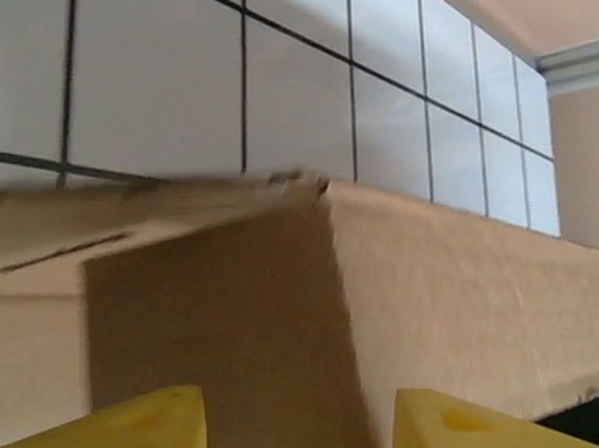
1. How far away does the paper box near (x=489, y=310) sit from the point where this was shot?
approximately 154 millimeters
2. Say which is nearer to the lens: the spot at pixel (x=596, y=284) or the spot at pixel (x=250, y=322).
the spot at pixel (x=250, y=322)
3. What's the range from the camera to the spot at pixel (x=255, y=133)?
approximately 333 millimeters
